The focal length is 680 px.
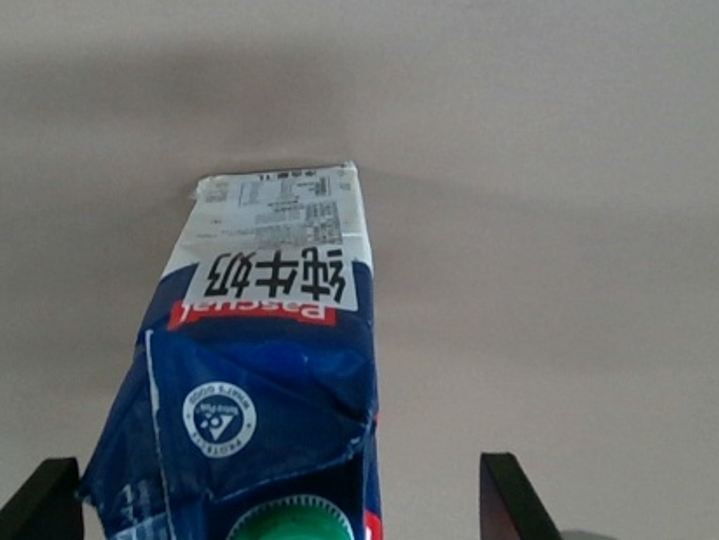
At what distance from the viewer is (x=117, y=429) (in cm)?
15.3

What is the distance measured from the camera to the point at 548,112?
31.5 centimetres

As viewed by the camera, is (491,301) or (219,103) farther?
(491,301)

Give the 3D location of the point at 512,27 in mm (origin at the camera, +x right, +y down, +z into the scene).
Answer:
(68, -108, 297)

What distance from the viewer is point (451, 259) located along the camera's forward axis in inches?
13.50

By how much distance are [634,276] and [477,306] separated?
0.268 ft

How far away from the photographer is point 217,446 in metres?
0.15

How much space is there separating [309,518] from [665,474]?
32.4cm

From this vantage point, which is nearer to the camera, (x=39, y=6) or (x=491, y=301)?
(x=39, y=6)

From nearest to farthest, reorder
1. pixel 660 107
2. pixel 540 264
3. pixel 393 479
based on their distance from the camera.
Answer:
pixel 660 107, pixel 540 264, pixel 393 479

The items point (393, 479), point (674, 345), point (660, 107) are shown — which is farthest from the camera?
point (393, 479)

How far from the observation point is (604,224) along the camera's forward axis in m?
0.34

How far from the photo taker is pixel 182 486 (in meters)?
0.15

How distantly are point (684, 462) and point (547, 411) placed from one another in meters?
0.09

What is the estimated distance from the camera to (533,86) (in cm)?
30.9

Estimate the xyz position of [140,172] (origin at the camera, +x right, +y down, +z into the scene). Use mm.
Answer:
(-104, -46, 313)

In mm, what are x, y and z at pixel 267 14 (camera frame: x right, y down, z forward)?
(-40, -112, 287)

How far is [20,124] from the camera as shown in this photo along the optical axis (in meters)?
0.30

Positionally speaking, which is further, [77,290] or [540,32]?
[77,290]

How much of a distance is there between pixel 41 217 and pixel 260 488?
22.5 cm

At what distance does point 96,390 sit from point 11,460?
0.07 m

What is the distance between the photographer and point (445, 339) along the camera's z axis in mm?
362
